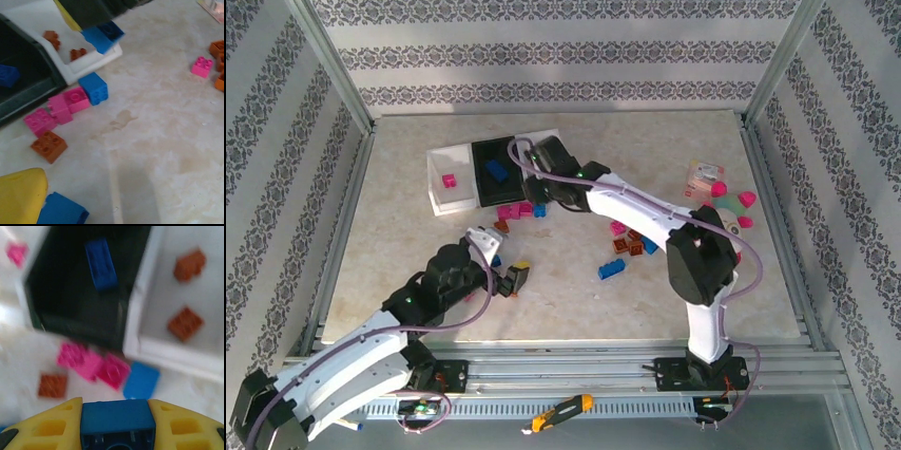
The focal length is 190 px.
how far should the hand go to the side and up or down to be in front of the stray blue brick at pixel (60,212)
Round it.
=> 3 inches left, 4 inches down
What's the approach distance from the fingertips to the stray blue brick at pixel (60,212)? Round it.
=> 2 inches
